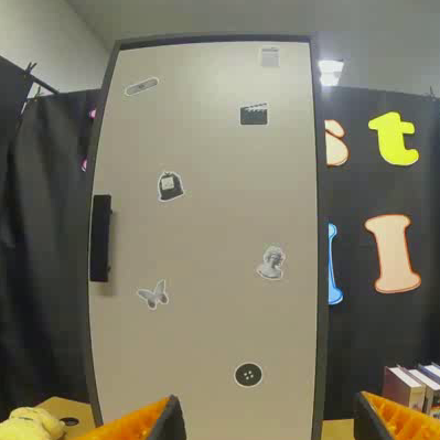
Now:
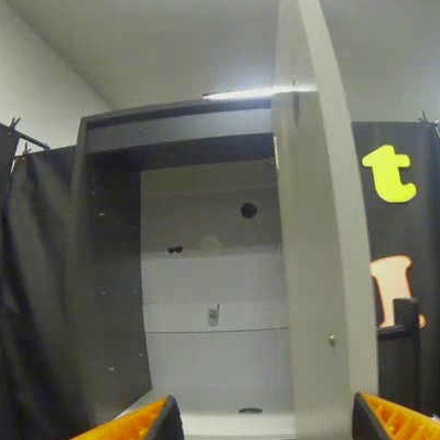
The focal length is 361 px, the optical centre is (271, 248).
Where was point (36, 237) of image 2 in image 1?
[40, 168]
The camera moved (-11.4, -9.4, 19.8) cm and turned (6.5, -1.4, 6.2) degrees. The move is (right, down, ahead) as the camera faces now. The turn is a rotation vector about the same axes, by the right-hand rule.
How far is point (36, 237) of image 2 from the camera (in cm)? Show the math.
Same point in image 1: (40, 168)
Lens distortion: too large to triangulate
Estimated depth ≈ 118.1 cm
